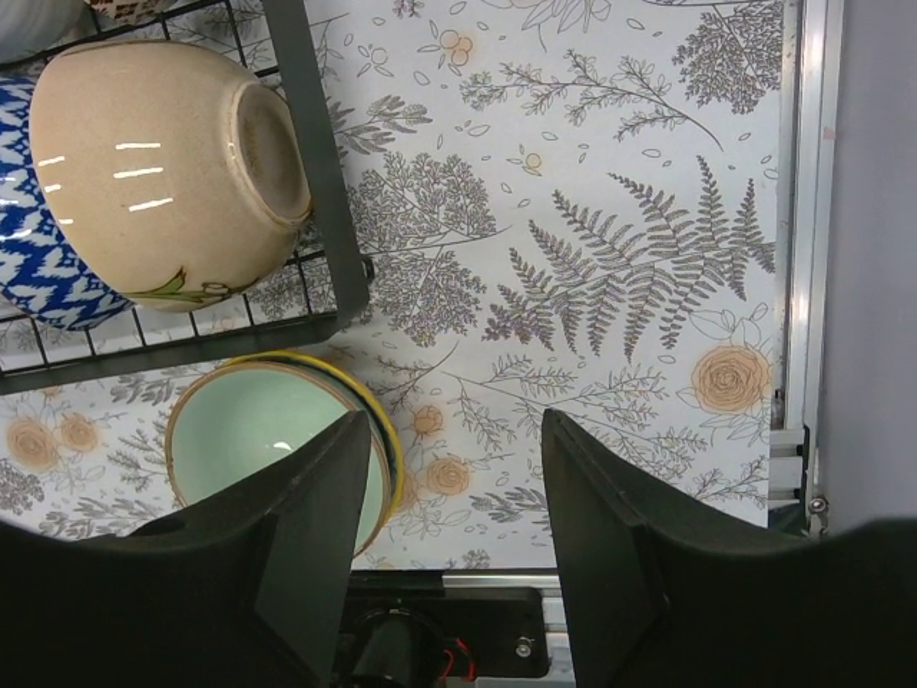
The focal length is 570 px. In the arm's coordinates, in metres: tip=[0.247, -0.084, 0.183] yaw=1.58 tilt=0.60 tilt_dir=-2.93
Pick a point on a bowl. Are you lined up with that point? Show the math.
Bowl: at (179, 197)
Where the gripper would land if lowered vertically: (501, 297)
Gap right in the image ≈ -0.110 m
Gap up in the image ≈ 0.057 m
Image right, in the arm's axes = (cos(yaw), sin(yaw)) = (cos(1.58), sin(1.58)) = (-0.009, 1.000)
Image up, in the arm's axes = (-sin(yaw), cos(yaw)) = (-1.000, -0.009)
Move = gap right × image right + gap up × image up = -0.110 × (-0.009, 1.000) + 0.057 × (-1.000, -0.009) = (-0.056, -0.111) m
Goal = tip + move = (0.247, -0.084) + (-0.056, -0.111) = (0.191, -0.195) m
Distance to move = √((-0.056)² + (-0.111)²) = 0.124 m
Lined up (within 0.02 m)? 0.124 ≥ 0.02, so no
